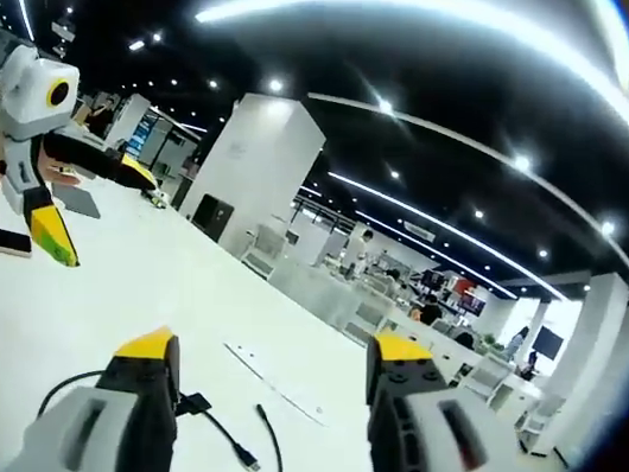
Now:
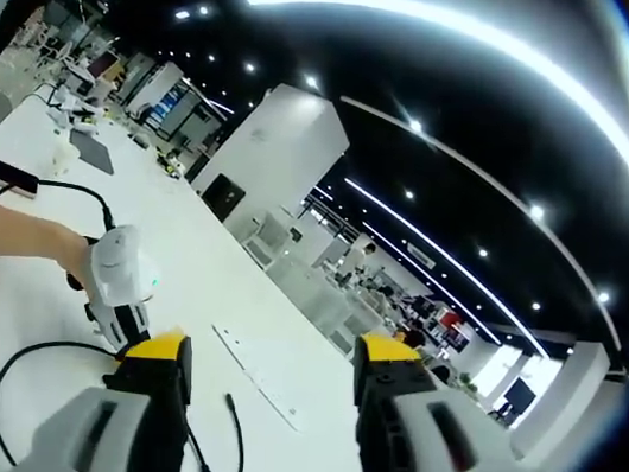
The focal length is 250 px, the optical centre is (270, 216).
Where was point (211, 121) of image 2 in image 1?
[187, 144]
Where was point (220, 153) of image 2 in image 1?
[201, 174]
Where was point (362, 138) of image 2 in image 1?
[337, 129]
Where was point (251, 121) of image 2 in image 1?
[225, 136]
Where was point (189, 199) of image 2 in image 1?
[179, 226]
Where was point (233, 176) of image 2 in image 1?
[218, 193]
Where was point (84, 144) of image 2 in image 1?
[67, 194]
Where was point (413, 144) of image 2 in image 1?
[387, 124]
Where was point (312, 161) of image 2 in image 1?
[293, 163]
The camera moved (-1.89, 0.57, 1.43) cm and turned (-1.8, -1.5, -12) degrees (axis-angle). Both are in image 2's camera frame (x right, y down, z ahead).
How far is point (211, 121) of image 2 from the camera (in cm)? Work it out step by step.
Same point in image 1: (187, 144)
Lens distortion: too large to triangulate
Depth ~ 444.1 cm
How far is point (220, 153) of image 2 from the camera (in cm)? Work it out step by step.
Same point in image 1: (201, 174)
Lens distortion: small
With the camera's turn undone = (201, 174) rotated by (1.8, 1.5, 12) degrees = (219, 153)
Parallax in x = 219 - 220 = -1 px, too small to triangulate
Depth ~ 349.0 cm
